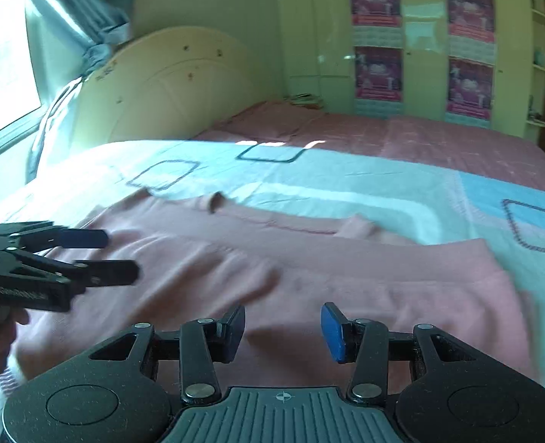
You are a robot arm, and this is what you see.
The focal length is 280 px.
How long would a straight line from the spot at (153, 129) to the spot at (176, 10) be? In centimetres, please.
Approximately 68.0 cm.
Distance of the spot at (470, 168) from camera < 36 cm? True or false?
false
What's the depth of the spot at (411, 87) in this frame? In centimetres, please.
It's 185.3 cm away.
